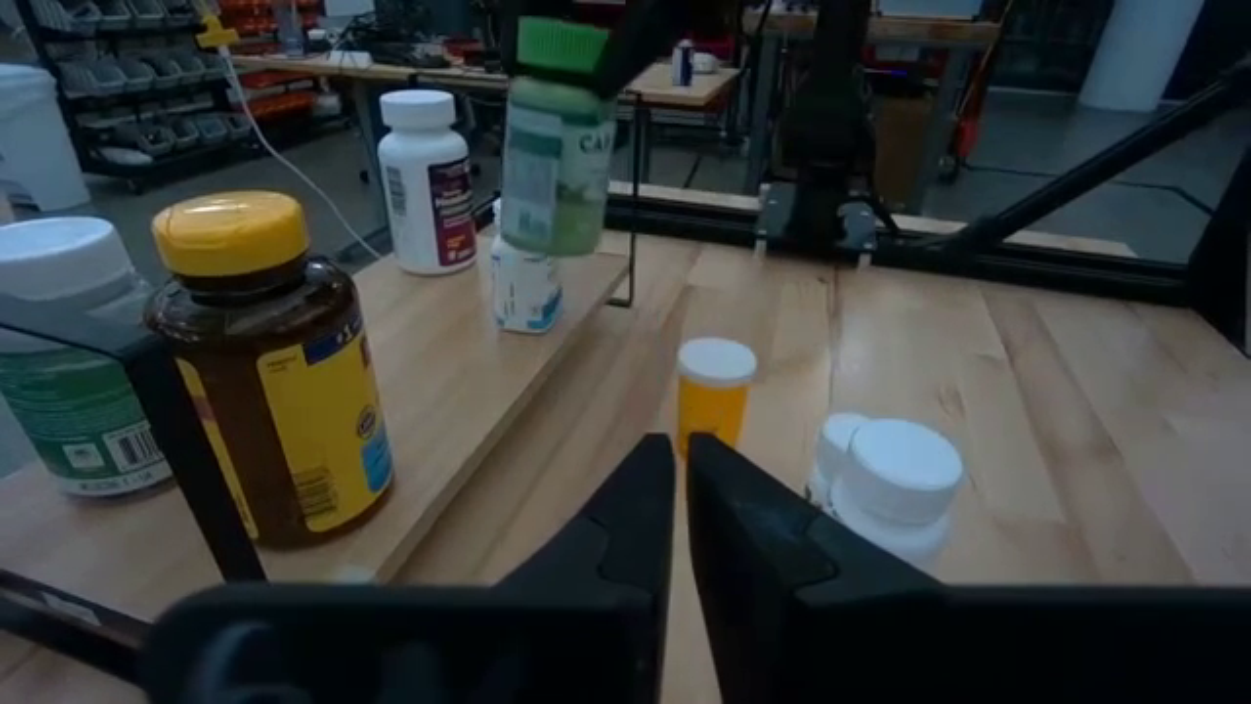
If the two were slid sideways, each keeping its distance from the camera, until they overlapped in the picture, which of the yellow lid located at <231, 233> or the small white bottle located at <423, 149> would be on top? the yellow lid
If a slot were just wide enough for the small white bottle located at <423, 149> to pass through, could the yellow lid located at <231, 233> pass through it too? yes
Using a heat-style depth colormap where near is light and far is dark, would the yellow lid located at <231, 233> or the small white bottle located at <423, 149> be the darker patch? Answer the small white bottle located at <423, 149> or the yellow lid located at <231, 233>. the small white bottle
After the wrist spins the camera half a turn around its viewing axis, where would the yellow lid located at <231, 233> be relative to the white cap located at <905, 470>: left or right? right
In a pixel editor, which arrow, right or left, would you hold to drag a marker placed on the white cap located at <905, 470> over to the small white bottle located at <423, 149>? left
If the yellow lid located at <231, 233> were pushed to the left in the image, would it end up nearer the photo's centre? no
